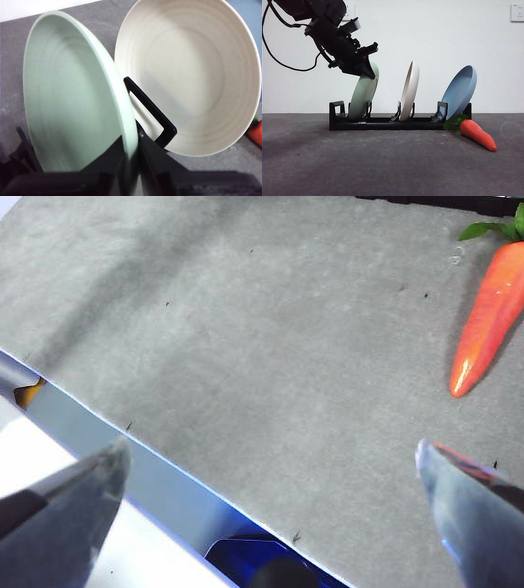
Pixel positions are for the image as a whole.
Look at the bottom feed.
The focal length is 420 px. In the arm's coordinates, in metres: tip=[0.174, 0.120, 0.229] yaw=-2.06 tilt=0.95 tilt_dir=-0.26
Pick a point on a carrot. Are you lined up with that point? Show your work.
Carrot: pixel (498, 312)
Where the gripper would land if lowered vertically: (364, 553)
Error right in the image ≈ 0.127 m
Error up in the image ≈ 0.167 m
Image right, in the arm's axes = (cos(yaw), sin(yaw)) = (cos(-2.06), sin(-2.06)) = (-0.470, -0.883)
Image up, in the arm's axes = (-sin(yaw), cos(yaw)) = (0.883, -0.470)
Move = error right × image right + error up × image up = 0.127 × (-0.470, -0.883) + 0.167 × (0.883, -0.470) = (0.088, -0.191) m
New position = tip + move = (0.174, 0.120) + (0.088, -0.191) = (0.262, -0.071) m
Length of the move = √(0.088² + (-0.191)²) = 0.210 m
Lined up (within 0.02 m)? 0.210 ≥ 0.02, so no
